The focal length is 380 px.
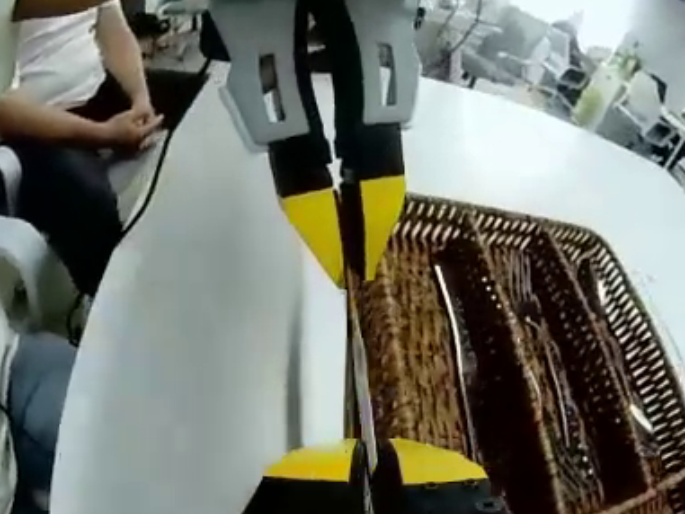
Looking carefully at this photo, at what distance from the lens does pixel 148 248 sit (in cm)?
27.2

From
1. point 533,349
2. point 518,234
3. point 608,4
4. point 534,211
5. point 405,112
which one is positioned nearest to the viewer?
point 405,112

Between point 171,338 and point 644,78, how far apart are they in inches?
148.04

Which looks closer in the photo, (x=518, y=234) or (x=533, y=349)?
(x=533, y=349)

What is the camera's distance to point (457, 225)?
316 millimetres

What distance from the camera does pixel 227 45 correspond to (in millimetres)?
120

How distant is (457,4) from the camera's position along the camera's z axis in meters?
1.802

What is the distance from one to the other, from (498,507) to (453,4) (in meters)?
2.376

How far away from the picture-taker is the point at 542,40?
249.2 cm

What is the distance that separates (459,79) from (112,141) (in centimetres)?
203.7

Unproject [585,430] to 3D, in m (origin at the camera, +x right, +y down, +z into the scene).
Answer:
(0.179, 0.127, 0.220)

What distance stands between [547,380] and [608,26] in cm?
477.9

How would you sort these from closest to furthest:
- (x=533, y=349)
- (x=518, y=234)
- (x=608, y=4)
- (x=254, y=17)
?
(x=254, y=17), (x=533, y=349), (x=518, y=234), (x=608, y=4)

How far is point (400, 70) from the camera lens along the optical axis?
0.141 meters

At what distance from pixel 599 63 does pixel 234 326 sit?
14.042 ft

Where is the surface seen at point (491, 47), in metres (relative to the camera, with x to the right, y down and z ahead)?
(1.113, -1.638, 2.464)

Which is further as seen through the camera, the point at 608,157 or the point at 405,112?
the point at 608,157

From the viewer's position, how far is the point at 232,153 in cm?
37.6

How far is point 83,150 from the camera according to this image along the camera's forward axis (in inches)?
25.26

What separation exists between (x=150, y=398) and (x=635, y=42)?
209.14 inches

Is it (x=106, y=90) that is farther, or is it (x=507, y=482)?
(x=106, y=90)

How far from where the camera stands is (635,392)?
25.0 cm

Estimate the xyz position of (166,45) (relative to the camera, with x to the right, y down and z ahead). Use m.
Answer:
(-1.392, -1.659, 2.423)
